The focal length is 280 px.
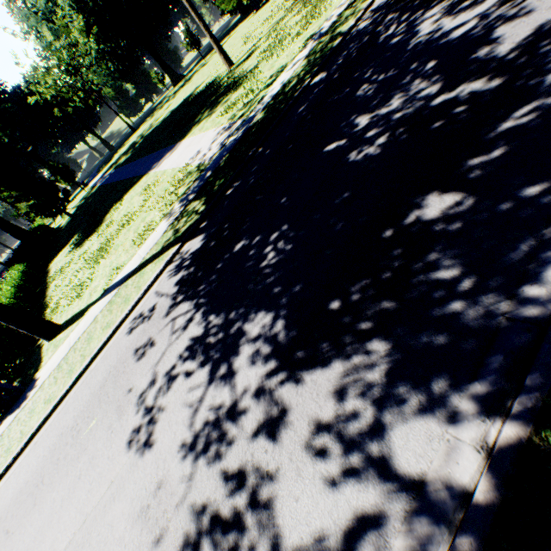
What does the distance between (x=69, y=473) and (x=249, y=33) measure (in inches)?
1747

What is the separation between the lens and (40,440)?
758 cm

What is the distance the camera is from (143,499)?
4383 mm

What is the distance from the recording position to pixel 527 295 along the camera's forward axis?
2914mm

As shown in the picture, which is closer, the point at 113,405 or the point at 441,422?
the point at 441,422

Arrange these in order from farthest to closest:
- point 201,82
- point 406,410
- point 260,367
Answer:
1. point 201,82
2. point 260,367
3. point 406,410

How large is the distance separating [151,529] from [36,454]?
5.69 metres

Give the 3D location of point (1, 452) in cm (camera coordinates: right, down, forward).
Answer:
(-837, 540, 841)

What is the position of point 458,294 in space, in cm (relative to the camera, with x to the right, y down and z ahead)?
(220, 22, 332)

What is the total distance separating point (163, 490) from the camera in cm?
427

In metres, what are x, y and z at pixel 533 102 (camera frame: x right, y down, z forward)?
(3.91, -2.62, 4.18)

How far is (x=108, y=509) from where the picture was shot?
15.4 ft

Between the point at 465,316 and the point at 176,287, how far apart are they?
682cm

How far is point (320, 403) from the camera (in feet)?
11.7

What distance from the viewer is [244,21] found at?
50.2 meters

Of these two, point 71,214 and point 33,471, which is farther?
point 71,214

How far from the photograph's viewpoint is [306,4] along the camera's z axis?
20500 millimetres

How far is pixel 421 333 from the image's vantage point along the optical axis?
332 centimetres

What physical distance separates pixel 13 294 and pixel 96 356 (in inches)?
582

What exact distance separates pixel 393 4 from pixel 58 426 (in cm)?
1740

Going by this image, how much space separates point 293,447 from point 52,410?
27.3ft

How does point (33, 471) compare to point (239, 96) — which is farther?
point (239, 96)

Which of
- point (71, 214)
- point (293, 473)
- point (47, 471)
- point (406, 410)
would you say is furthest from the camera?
point (71, 214)
